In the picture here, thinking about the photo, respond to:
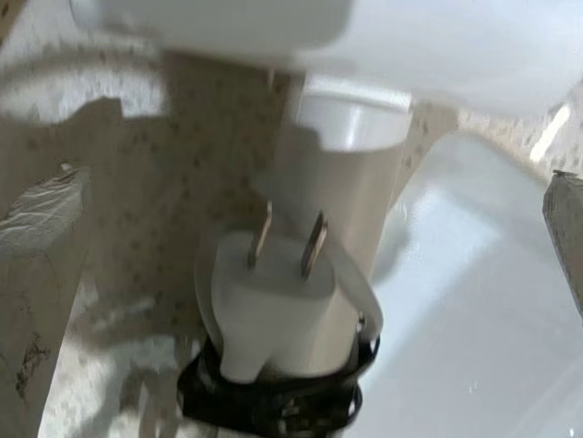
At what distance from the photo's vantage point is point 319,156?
152 mm

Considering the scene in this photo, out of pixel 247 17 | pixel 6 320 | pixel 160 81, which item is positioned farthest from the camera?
pixel 160 81

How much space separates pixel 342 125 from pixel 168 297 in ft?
0.275

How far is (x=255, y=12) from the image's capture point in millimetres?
130

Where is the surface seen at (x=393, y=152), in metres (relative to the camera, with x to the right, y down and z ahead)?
(0.027, -0.017, 0.159)

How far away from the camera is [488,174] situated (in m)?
0.219

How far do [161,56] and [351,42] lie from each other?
67 mm

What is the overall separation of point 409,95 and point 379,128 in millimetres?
11

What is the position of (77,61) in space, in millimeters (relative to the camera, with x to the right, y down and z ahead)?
(-62, -46, 172)

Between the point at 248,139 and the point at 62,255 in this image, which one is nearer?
the point at 62,255

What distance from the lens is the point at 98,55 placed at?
173 mm

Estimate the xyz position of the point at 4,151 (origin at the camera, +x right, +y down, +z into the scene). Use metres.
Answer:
(-0.084, -0.020, 0.173)

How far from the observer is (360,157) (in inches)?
6.02

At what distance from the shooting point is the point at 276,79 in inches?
7.32

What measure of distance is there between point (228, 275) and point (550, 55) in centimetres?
9.0

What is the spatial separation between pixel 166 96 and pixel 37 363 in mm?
108

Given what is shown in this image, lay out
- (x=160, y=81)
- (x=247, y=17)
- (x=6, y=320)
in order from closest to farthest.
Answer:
(x=6, y=320)
(x=247, y=17)
(x=160, y=81)

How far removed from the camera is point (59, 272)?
0.099 meters

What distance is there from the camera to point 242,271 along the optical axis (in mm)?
139

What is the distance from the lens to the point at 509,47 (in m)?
0.139

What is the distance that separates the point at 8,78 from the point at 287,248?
96 millimetres

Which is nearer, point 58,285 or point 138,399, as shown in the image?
point 58,285

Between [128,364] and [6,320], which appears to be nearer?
[6,320]
